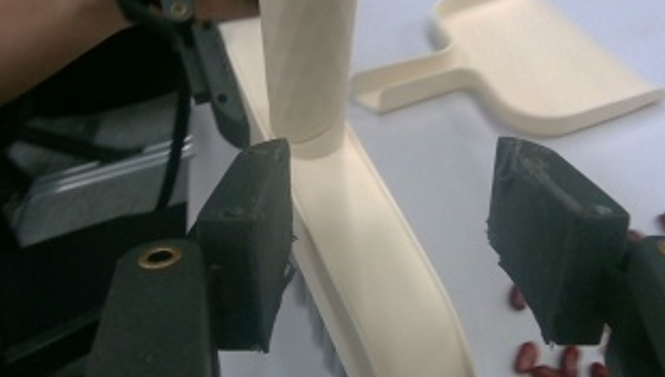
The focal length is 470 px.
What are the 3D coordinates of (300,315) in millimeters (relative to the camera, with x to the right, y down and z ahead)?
(-16, 65, 240)

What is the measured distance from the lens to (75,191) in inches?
49.22

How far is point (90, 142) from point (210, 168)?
1160 millimetres

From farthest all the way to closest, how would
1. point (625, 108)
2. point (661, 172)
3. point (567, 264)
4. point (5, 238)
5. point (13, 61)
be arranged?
point (5, 238)
point (13, 61)
point (625, 108)
point (661, 172)
point (567, 264)

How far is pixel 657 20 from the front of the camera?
1.123ft

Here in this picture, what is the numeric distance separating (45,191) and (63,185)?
1.76 inches

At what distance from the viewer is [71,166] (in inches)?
51.57

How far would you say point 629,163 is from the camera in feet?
0.859

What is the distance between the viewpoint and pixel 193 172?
328 millimetres

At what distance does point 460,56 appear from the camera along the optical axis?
0.340m

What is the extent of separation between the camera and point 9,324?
30.7cm

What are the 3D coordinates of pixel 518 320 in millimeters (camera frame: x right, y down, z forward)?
(88, 62, 217)

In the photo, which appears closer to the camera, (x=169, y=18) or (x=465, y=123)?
(x=169, y=18)

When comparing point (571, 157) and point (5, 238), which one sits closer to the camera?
point (571, 157)

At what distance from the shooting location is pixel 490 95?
11.87 inches

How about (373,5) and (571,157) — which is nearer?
(571,157)

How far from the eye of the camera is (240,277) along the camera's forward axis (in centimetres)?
7.5

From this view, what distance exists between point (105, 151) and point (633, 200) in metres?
1.299

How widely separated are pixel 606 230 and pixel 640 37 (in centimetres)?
34.3

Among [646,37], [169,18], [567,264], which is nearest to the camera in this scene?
[567,264]

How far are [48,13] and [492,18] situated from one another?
1.057ft

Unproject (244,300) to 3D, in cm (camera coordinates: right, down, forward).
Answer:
(-1.4, 1.8, 7.6)
